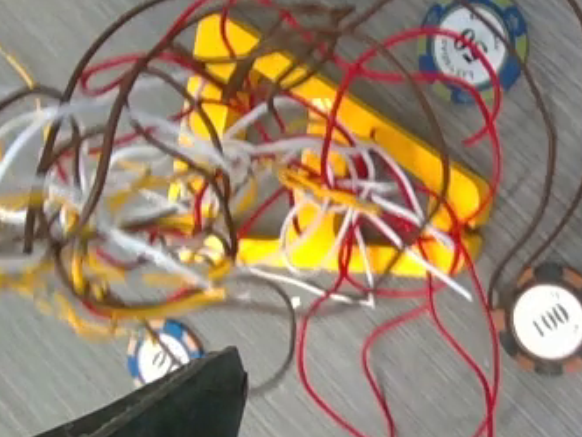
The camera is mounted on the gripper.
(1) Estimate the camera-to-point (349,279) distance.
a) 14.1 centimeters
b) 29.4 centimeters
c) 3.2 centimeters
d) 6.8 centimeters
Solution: b) 29.4 centimeters
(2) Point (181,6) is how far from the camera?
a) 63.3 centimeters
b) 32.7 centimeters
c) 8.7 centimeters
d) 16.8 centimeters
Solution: b) 32.7 centimeters
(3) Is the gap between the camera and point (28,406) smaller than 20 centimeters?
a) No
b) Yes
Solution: a) No
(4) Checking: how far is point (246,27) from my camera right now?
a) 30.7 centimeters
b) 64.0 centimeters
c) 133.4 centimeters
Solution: a) 30.7 centimeters
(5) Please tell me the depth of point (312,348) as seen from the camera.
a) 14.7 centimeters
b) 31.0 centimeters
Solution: b) 31.0 centimeters
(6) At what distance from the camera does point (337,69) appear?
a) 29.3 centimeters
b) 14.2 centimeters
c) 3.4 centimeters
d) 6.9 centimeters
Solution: a) 29.3 centimeters
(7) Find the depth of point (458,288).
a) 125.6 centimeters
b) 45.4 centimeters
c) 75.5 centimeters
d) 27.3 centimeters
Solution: d) 27.3 centimeters
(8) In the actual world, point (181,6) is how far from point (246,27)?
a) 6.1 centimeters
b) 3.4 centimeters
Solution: b) 3.4 centimeters
